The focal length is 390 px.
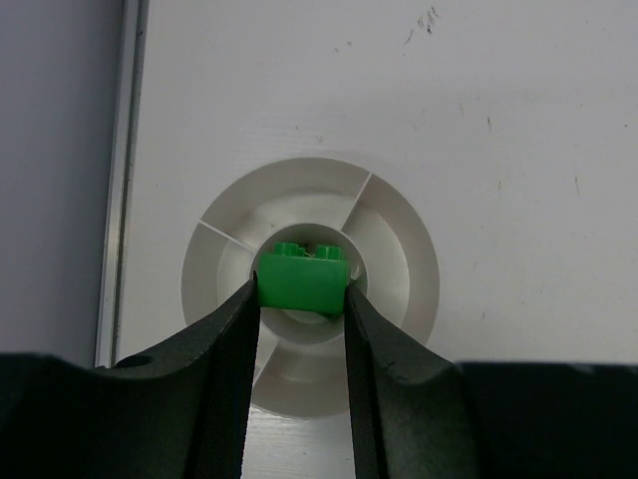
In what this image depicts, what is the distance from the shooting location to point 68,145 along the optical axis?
0.310 metres

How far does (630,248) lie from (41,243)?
456mm

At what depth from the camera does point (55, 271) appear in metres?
0.295

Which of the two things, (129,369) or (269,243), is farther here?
(269,243)

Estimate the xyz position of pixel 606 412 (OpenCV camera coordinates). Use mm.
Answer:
(24, 14, 31)

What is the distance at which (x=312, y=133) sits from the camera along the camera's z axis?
0.327 meters

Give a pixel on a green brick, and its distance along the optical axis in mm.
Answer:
(301, 278), 136 mm

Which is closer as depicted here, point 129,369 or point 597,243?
point 129,369

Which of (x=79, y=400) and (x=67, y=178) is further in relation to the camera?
(x=67, y=178)

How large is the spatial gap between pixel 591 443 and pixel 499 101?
0.353 m

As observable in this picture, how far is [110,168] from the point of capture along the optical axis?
0.350m

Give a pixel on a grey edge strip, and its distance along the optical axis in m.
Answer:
(123, 150), 0.342 m

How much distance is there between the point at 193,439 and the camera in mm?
70

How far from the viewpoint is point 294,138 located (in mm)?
327

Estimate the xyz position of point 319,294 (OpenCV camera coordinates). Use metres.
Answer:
(0.001, 0.018, 0.136)

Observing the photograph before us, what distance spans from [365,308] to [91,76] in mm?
347

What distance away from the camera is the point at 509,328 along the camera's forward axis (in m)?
0.307

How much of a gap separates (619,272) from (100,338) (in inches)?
16.94

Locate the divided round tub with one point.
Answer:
(404, 235)

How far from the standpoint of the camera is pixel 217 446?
3.37 inches
